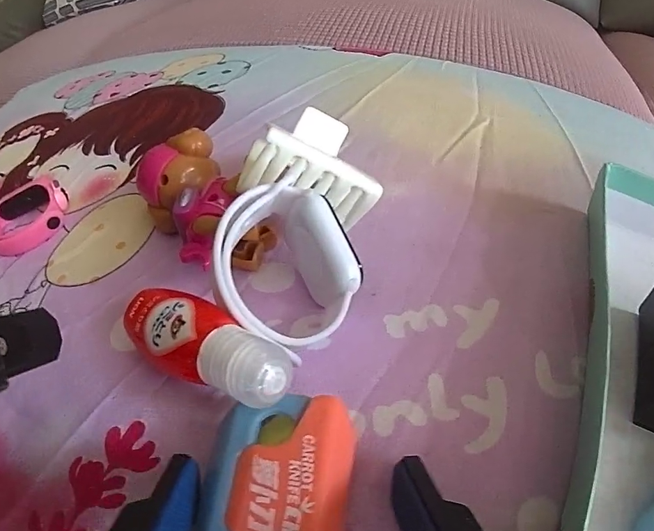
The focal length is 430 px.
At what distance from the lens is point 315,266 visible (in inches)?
6.06

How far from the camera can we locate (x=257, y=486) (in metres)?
0.10

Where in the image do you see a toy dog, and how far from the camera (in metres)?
(186,188), 0.178 metres

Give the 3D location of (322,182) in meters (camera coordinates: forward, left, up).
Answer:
(0.162, 0.001, 0.032)

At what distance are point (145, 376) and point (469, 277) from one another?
0.426 feet

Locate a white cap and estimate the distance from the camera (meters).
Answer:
(248, 367), 0.110 meters

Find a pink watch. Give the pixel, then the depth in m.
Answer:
(26, 211), 0.229 m

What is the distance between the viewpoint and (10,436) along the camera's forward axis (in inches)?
5.03

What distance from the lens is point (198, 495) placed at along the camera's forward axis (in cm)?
10.1

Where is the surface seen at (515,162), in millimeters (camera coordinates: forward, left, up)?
(211, -100, 59)

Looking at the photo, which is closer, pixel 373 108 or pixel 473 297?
pixel 473 297

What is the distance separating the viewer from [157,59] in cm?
38.1

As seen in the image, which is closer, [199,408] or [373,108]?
[199,408]

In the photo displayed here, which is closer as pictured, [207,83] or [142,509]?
[142,509]

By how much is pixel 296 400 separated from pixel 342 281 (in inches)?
1.71

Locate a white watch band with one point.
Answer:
(284, 271)

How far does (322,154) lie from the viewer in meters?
0.16

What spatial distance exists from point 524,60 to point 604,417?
1.216 feet

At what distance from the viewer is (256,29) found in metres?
0.43

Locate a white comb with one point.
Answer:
(319, 167)

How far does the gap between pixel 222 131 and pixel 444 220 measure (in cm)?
14.3

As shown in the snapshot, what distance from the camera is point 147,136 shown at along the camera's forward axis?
25.6 centimetres
